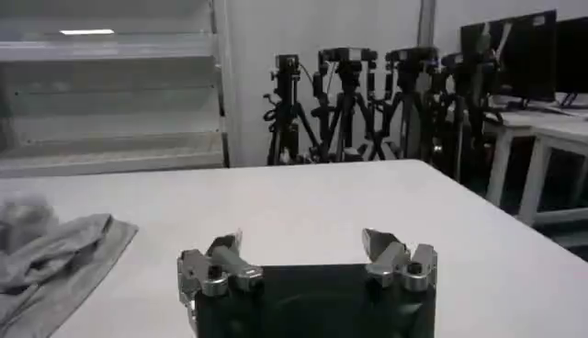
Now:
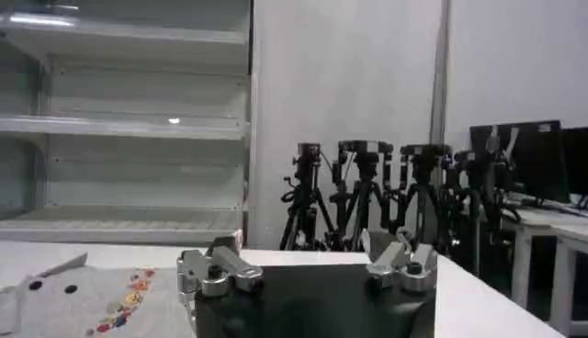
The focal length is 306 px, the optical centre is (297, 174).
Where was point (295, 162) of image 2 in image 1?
[274, 76]
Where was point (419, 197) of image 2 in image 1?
[404, 107]
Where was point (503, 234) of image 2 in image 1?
[484, 138]
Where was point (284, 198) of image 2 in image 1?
[265, 117]
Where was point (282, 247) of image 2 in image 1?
[268, 165]
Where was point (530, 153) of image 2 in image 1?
[521, 51]
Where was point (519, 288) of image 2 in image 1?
[495, 188]
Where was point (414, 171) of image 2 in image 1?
[399, 79]
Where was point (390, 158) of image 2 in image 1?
[374, 66]
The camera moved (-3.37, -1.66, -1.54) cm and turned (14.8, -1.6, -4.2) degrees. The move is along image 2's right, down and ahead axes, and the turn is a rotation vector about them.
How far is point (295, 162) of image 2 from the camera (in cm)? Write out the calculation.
In image 1: (274, 76)
Lens distortion: small
Corrected for the turn = (274, 76) rotated by (-14.8, 1.6, 4.2) degrees = (288, 157)
Shift in x = 288 - 295 = -7 px, too small to triangulate
Depth: about 130.3 cm
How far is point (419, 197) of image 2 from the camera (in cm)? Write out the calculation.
In image 1: (404, 107)
Lens distortion: small
Corrected for the turn = (404, 107) rotated by (-14.8, 1.6, 4.2) degrees = (413, 195)
Shift in x = 413 - 419 = -6 px, too small to triangulate
Depth: about 135.3 cm
